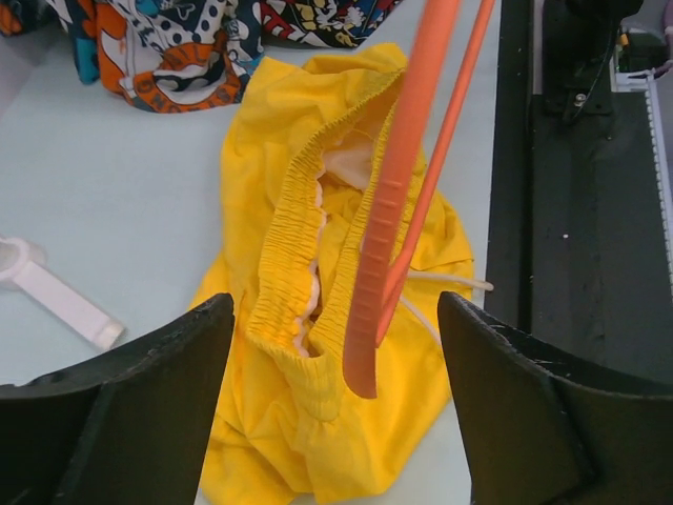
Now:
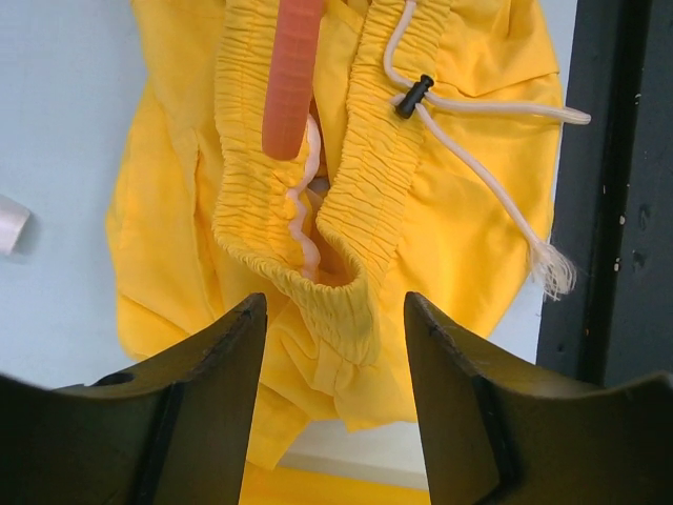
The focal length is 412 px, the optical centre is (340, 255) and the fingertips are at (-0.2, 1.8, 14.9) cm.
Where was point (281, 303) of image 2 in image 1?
[280, 388]
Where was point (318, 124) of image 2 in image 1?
[319, 281]
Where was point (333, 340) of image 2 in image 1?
[307, 401]
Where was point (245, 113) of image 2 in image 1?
[276, 269]
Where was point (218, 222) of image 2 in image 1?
[249, 325]
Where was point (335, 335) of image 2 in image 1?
[307, 395]
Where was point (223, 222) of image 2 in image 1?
[252, 326]
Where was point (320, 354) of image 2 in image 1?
[299, 418]
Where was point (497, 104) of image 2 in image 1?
[428, 274]
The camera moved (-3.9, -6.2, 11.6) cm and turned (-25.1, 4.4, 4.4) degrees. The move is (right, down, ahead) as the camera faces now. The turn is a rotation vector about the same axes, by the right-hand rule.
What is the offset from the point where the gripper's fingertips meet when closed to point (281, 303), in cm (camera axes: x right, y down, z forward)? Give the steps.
Match in image 1: (280, 388)
Lens distortion: small
With the camera's turn undone = (280, 388) rotated by (25.1, -4.4, -4.4) degrees = (253, 209)
Parallax in y = 209 - 303 = -94 px
Pixels from centre = 209 - 255 = -46 px
Depth = (focal length * move down - pixels from centre * move ahead) / parallax = (412 * (-6.2) - (-46) * 11.6) / (-94) = (-2554.4 - (-533.6)) / (-94) = -2020.8 / (-94) = 21.5 cm
Right of the camera = (x - centre x) * depth / focal length = (281 - 340) * 21.5 / 412 = -3.1 cm
Down from the camera = (y - centre y) * depth / focal length = (303 - 255) * 21.5 / 412 = 2.5 cm
Offset = (right, down, depth) - fingertips = (-3.1, 2.5, 21.5) - (-0.2, 1.8, 14.9) = (-2.9, 0.7, 6.6) cm
Between the fingers? no
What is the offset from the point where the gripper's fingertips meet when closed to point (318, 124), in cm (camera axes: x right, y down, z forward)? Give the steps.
Match in image 1: (319, 281)
Lens distortion: small
With the camera's turn undone = (319, 281) rotated by (25.1, -4.4, -4.4) degrees = (279, 95)
Parallax in x = 279 - 318 = -39 px
Pixels from centre = 279 - 340 = -61 px
Depth = (focal length * move right - pixels from centre * move ahead) / parallax = (412 * (-3.9) - (-61) * 11.6) / (-39) = (-1606.8 - (-707.6)) / (-39) = -899.2 / (-39) = 23.1 cm
Right of the camera = (x - centre x) * depth / focal length = (318 - 340) * 23.1 / 412 = -1.2 cm
Down from the camera = (y - centre y) * depth / focal length = (124 - 255) * 23.1 / 412 = -7.3 cm
Offset = (right, down, depth) - fingertips = (-1.2, -7.3, 23.1) - (-0.2, 1.8, 14.9) = (-1.0, -9.1, 8.2) cm
Between the fingers? no
